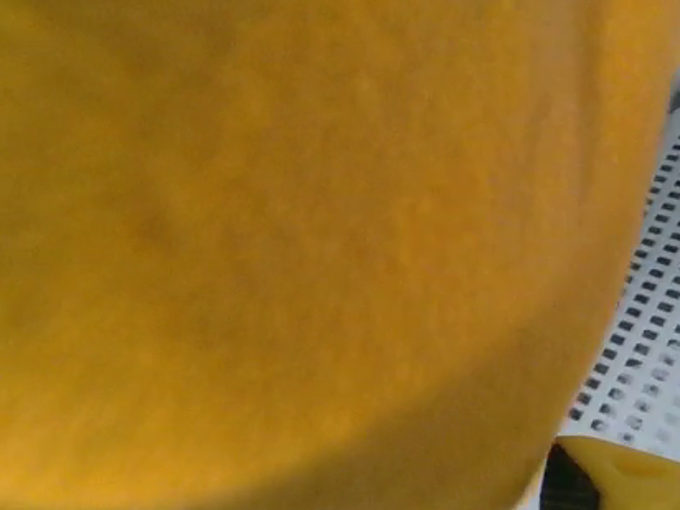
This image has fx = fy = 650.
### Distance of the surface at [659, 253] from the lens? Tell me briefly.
It's roughly 40.3 centimetres from the lens.

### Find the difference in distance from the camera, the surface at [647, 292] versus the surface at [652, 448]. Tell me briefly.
I'd say 5.3 centimetres.

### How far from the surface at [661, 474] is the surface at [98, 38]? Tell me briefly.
Somewhere around 7.8 centimetres.

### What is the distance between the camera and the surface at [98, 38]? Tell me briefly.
Maybe 5.7 centimetres.

